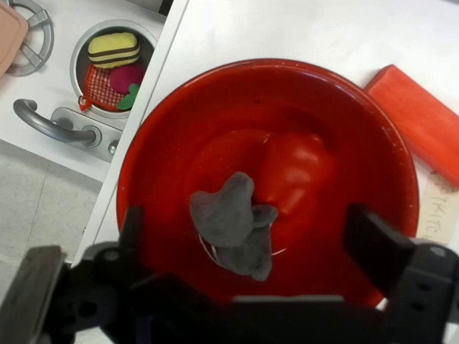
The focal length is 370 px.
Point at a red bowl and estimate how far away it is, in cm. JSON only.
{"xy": [165, 154], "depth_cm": 21.1}
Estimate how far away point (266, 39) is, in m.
0.241
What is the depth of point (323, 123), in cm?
21.9
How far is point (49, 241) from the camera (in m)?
1.181
